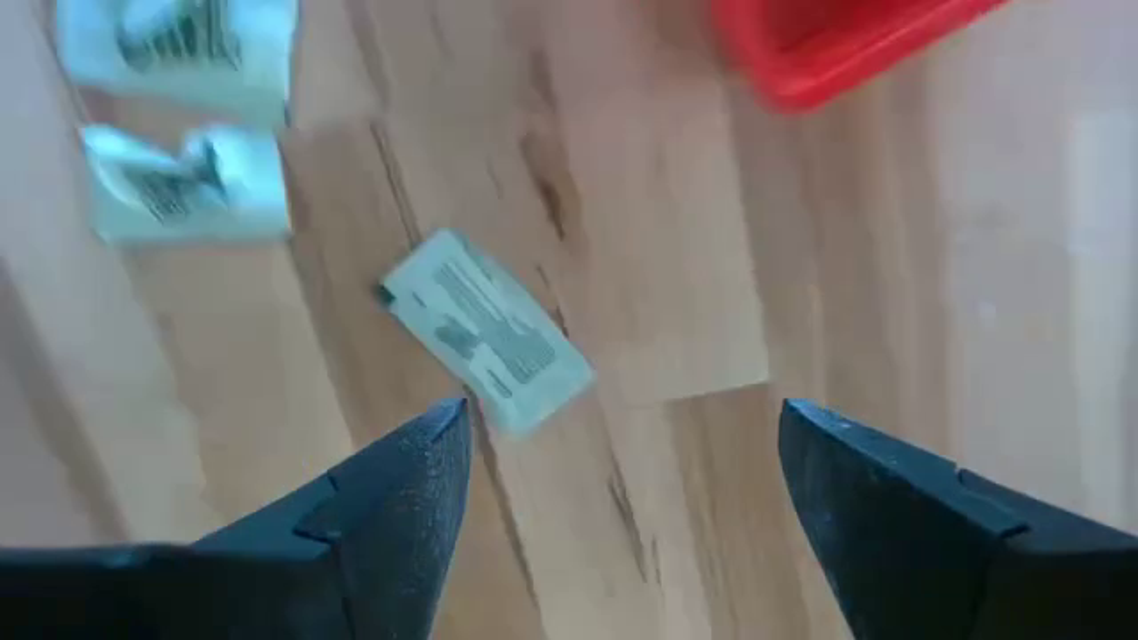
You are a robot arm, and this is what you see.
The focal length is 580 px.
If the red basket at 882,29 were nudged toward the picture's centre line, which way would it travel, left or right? Left.
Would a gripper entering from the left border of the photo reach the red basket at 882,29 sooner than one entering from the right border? No.
